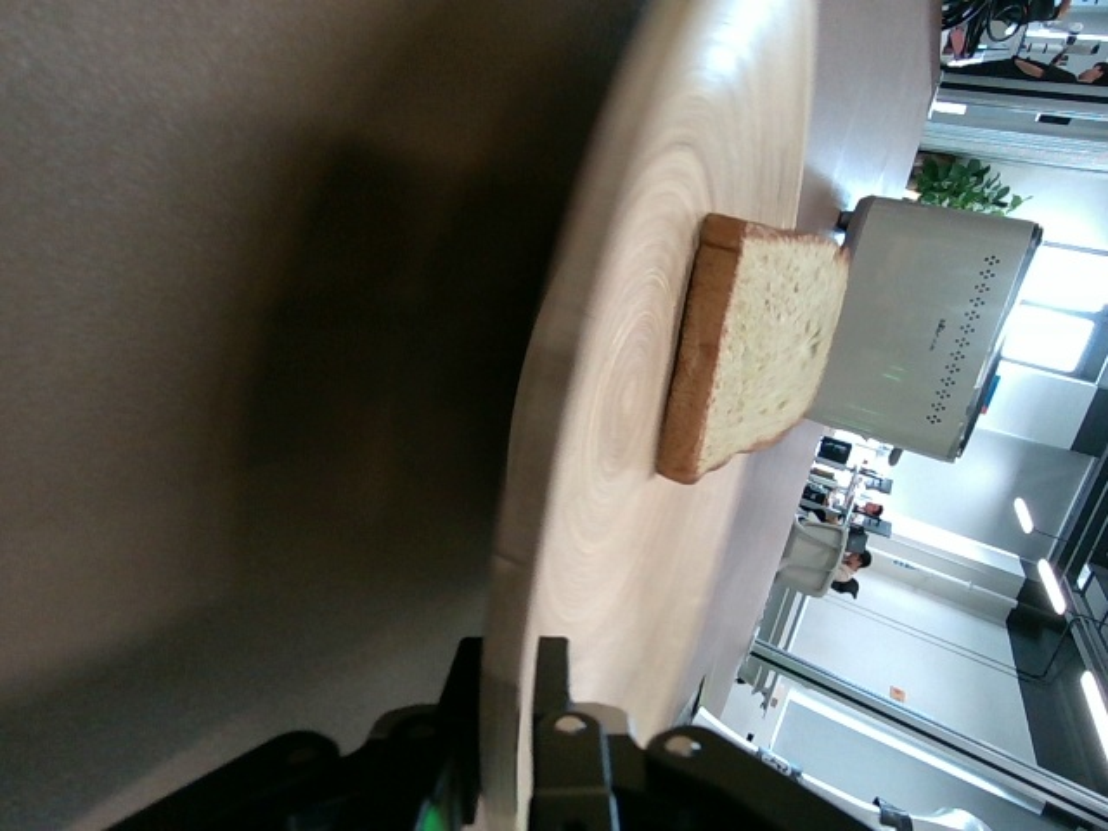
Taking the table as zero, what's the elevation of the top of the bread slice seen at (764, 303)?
5.4 centimetres.

